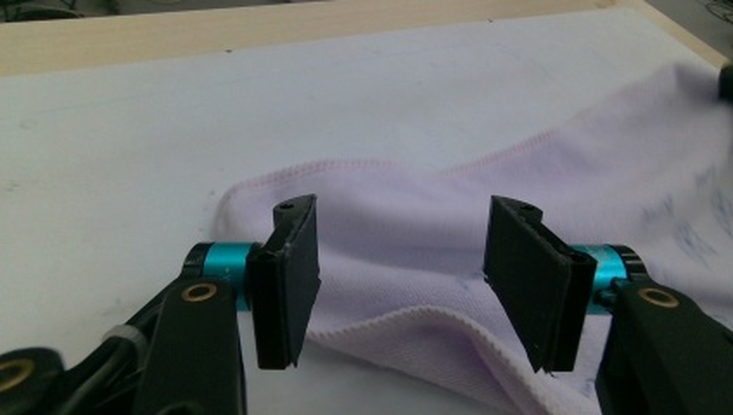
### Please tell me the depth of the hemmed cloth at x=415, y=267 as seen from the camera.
Roughly 15.3 cm from the viewpoint.

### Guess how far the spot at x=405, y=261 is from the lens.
15.5 cm.

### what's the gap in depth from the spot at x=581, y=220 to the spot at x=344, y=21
7.1 cm farther.

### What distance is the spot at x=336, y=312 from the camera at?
The depth is 12.6 cm.

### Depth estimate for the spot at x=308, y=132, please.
Roughly 18.6 cm from the viewpoint.

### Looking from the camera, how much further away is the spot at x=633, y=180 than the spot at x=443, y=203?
Around 4.5 cm deeper.

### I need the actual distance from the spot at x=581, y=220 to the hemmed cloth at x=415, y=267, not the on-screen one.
About 9.8 cm.

